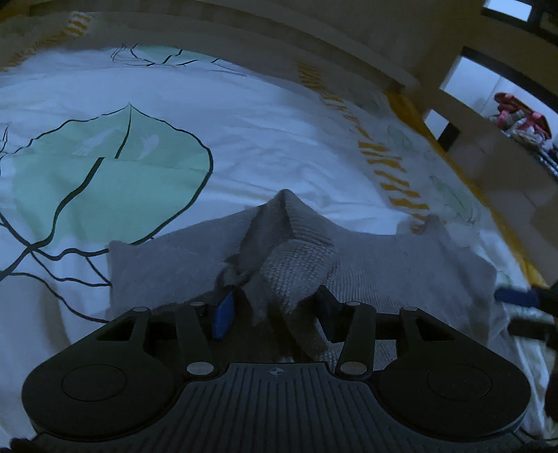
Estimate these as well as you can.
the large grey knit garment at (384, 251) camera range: 0.19 m.
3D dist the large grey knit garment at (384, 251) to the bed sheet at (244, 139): 0.21 m.
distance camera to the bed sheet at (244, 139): 0.30 m.
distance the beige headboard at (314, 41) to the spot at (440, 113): 0.57 m.
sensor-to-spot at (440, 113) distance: 0.81 m.
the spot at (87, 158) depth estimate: 0.17 m.
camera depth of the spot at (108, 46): 0.41 m.
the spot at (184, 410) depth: 0.05 m.
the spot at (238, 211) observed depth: 0.21 m.
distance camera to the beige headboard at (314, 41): 0.77 m.
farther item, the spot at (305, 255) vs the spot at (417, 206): The spot at (417, 206).
